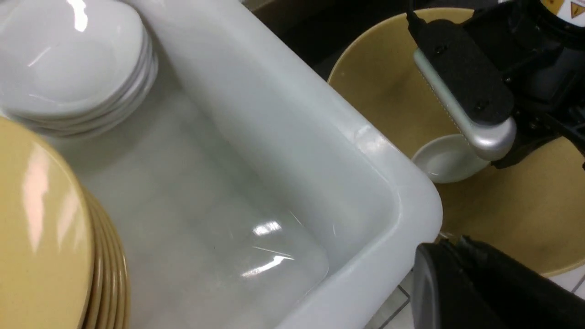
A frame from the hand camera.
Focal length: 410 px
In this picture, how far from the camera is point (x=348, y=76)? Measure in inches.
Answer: 12.8in
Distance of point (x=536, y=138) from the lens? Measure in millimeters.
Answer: 223mm
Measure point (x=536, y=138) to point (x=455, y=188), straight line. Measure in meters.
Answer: 0.145m
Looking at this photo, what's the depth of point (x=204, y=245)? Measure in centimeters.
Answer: 33.9cm
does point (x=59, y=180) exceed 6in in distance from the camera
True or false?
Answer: true
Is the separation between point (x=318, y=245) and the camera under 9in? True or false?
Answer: false
